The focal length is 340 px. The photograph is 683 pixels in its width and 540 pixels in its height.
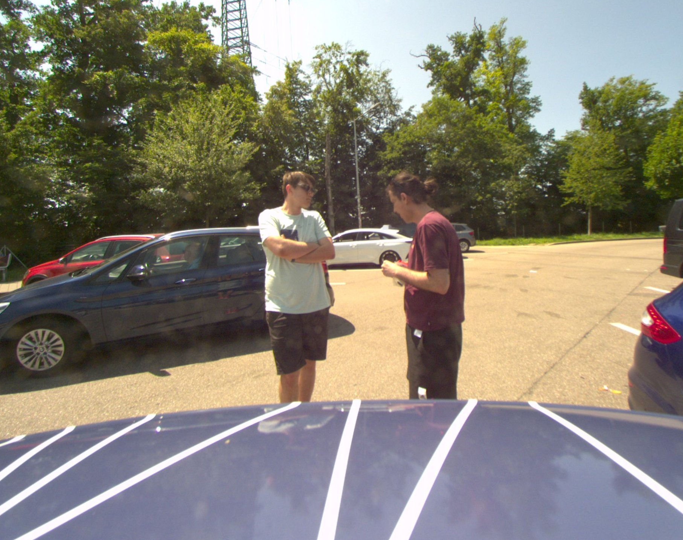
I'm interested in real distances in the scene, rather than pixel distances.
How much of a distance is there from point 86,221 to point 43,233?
250 cm

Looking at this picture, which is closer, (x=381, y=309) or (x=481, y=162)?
(x=381, y=309)

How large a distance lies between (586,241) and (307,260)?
82.5 ft

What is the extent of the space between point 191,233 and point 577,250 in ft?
72.8

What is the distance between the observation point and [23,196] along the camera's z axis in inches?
510

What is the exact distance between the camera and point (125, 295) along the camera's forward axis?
4.19m

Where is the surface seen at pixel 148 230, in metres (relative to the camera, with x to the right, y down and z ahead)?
(-11.63, -2.50, 21.24)

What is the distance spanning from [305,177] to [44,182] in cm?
1375

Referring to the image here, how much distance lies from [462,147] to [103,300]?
27431mm

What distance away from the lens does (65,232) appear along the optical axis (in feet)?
64.7

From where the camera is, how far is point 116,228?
20.9m

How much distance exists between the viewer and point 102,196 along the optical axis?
20.1 m

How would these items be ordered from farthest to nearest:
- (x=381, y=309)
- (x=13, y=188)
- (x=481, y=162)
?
(x=481, y=162)
(x=13, y=188)
(x=381, y=309)

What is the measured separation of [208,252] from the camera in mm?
4607

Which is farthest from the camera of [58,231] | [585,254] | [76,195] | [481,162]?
[481,162]

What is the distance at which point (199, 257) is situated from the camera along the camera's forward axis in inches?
184

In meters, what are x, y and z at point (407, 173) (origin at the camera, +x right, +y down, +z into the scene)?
(5.32, -7.63, 26.20)

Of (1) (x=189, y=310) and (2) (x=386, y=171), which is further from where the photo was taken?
(2) (x=386, y=171)

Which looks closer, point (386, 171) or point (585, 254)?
point (585, 254)

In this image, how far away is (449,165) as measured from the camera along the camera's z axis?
24.9 metres

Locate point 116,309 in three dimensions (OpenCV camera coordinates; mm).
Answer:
(-2519, 422, 4078)

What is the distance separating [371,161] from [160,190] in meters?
16.1

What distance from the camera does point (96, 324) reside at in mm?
4004
